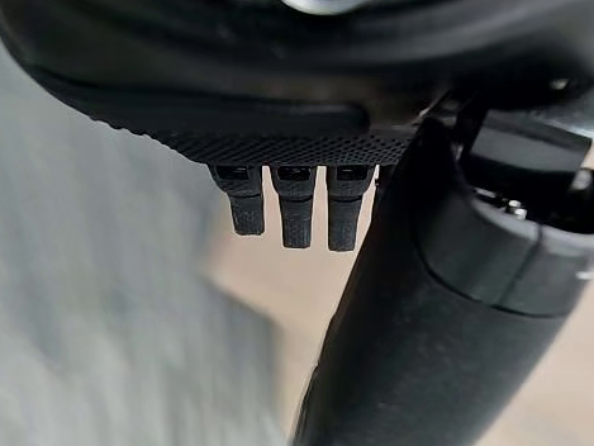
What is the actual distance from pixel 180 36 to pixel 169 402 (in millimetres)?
958

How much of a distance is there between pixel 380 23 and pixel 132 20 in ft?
0.10

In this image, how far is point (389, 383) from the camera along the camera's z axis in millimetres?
61

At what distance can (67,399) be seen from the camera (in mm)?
708

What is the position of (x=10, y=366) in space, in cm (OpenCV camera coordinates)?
(-45.3, 22.9, 63.1)

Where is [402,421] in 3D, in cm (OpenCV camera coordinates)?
(1.8, 3.3, 6.2)

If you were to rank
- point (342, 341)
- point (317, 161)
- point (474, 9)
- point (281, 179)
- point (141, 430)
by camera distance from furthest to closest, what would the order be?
point (141, 430), point (281, 179), point (317, 161), point (342, 341), point (474, 9)

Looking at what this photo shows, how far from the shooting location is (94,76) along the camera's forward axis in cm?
6.0

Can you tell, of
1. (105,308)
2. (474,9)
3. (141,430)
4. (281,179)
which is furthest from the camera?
(141,430)

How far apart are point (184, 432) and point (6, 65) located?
80.6 cm

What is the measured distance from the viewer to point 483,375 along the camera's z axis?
56 millimetres

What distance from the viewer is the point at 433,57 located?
50 millimetres

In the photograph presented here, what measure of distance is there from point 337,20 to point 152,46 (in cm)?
2.5

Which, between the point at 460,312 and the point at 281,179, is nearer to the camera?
the point at 460,312

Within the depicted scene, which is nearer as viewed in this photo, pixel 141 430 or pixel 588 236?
pixel 588 236

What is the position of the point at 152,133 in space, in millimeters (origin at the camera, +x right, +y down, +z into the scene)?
(-27, -17, 74)

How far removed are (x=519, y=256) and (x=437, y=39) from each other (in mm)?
29

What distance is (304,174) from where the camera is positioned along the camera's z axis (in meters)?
0.12

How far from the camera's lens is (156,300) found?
0.79m

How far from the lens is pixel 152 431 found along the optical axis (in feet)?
2.80

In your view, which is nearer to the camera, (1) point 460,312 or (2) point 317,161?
(1) point 460,312

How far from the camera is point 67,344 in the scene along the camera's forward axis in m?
0.69

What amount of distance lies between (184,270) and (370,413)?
796 mm
